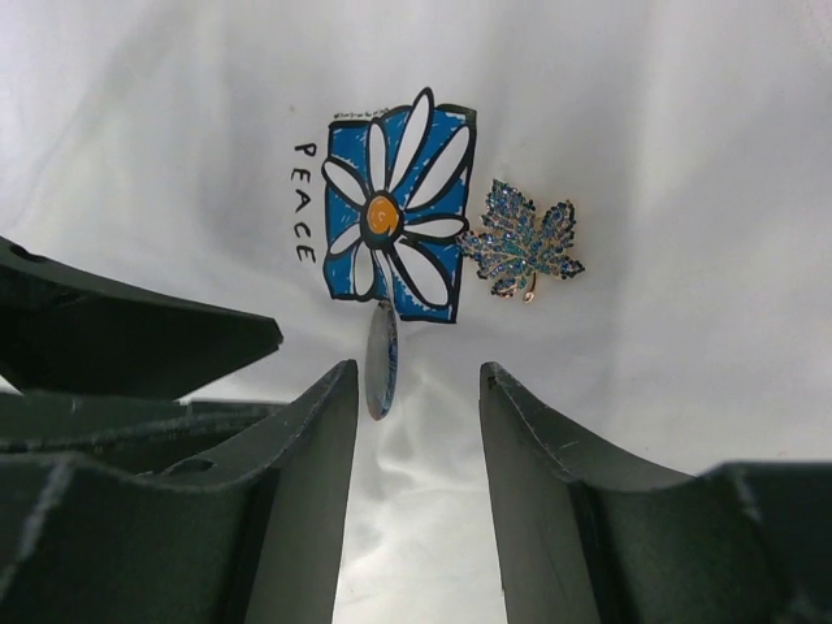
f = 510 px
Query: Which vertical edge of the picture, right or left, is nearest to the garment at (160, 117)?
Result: left
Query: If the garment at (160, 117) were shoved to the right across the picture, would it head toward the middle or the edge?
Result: the middle
